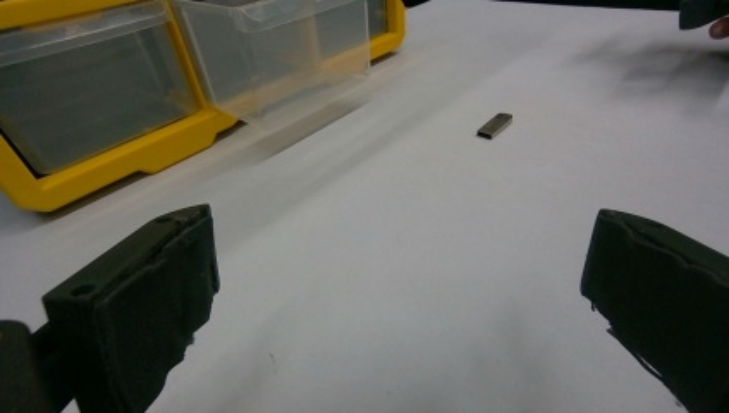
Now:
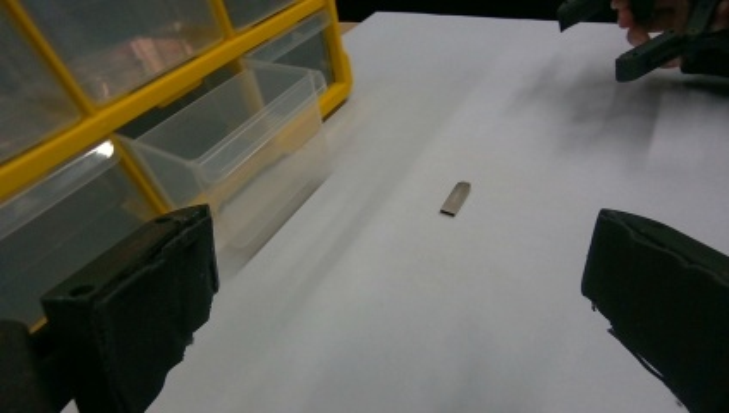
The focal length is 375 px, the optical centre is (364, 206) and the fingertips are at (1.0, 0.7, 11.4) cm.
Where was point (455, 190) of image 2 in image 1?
[494, 119]
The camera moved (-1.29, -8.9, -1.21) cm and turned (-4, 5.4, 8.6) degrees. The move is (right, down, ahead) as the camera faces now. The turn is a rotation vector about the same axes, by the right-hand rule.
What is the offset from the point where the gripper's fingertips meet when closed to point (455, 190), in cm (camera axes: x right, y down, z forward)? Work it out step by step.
In image 1: (494, 119)
Lens distortion: small
Without the rotation = (494, 119) rotated by (4, -5.4, -8.6) degrees = (442, 78)
Disparity in y = 78 - 190 = -112 px
Pixels from centre = 78 - 206 = -128 px
Depth = (focal length · move down - pixels from centre · move ahead) / disparity = (375 · (-8.9) - (-128) · (-1.21)) / (-112) = (-3337.5 - 154.88) / (-112) = -3492.38 / (-112) = 31.2 cm
Right of the camera = (x - centre x) · depth / focal length = (455 - 364) · 31.2 / 375 = 7.6 cm
Down from the camera = (y - centre y) · depth / focal length = (190 - 206) · 31.2 / 375 = -1.3 cm
From the fingertips = (right, down, depth) - fingertips = (7.6, -1.3, 31.2) - (1.0, 0.7, 11.4) = (6.6, -2.0, 19.8) cm
Would closing now pinch that exact spot? no
